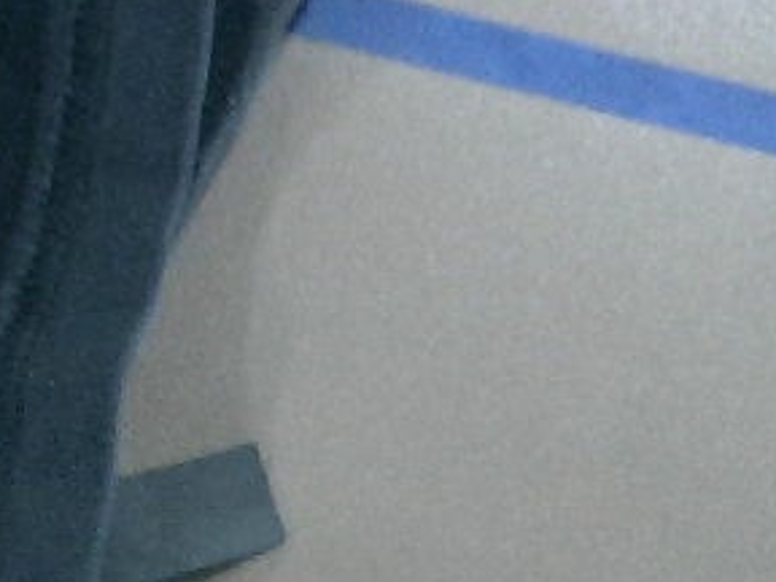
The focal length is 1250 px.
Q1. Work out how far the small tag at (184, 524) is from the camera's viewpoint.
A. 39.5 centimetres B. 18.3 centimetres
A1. B. 18.3 centimetres

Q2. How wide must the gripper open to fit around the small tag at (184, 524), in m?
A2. 0.017 metres.

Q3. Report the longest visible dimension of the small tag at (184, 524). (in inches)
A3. 1.0 inches.

